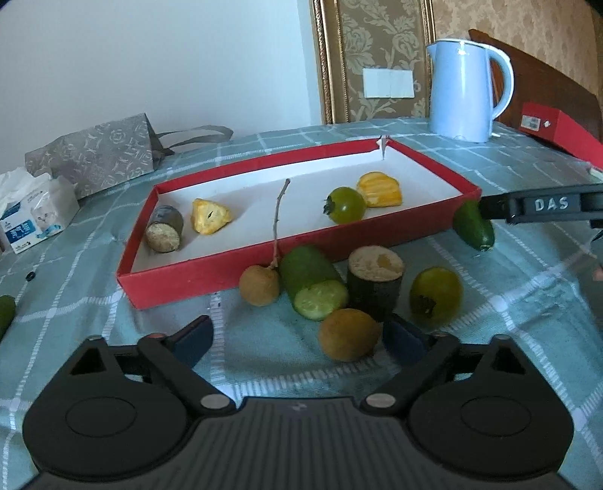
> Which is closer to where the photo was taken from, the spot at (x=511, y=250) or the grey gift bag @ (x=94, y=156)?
The spot at (x=511, y=250).
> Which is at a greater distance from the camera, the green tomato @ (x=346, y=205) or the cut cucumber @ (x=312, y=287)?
The farther one is the green tomato.
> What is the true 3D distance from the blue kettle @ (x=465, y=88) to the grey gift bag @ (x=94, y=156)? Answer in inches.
My estimate is 29.8 inches.
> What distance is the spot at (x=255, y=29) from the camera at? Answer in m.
Around 0.601 meters.
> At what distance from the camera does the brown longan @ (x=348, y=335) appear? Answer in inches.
Approximately 5.3 inches.
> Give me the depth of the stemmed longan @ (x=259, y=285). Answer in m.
The depth is 0.172 meters.
